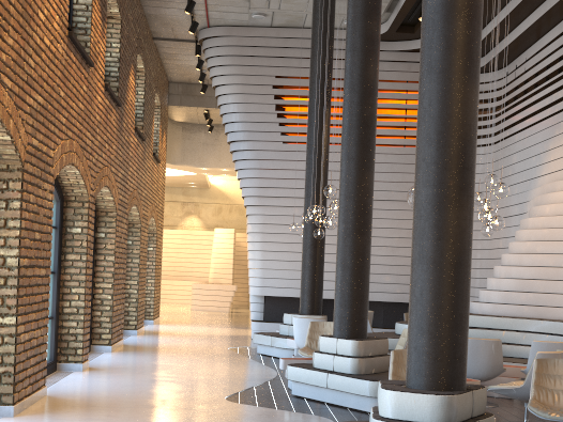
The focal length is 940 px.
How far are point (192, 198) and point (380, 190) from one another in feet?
71.1

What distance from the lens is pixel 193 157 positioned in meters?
31.4

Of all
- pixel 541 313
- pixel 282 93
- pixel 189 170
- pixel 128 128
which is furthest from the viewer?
pixel 189 170

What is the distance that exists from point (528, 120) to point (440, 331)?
34.5 feet

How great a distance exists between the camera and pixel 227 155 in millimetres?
31181

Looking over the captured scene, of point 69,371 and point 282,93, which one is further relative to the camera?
point 282,93

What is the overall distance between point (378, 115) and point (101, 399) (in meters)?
10.2

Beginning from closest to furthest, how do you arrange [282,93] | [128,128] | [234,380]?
[234,380] → [128,128] → [282,93]

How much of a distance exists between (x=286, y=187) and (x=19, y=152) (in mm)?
10636

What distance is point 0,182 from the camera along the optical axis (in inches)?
335

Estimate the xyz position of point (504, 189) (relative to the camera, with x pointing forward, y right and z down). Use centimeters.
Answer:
(957, 228, -22)

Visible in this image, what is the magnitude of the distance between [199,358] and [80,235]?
3.25 m

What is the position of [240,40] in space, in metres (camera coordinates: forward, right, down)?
(18.72, -0.78, -3.31)

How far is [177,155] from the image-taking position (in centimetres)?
3113

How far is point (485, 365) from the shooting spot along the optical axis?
10.1 meters

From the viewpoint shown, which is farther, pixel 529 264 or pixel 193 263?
pixel 193 263

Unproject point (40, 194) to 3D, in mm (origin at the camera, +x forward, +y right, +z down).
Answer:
(9284, -2316, -145)

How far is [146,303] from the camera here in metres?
22.7

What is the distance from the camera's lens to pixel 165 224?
3924 centimetres

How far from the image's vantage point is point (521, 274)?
13.0 meters

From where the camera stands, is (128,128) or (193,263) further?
(193,263)

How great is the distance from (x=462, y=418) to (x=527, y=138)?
1057 centimetres

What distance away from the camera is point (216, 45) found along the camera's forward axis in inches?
743
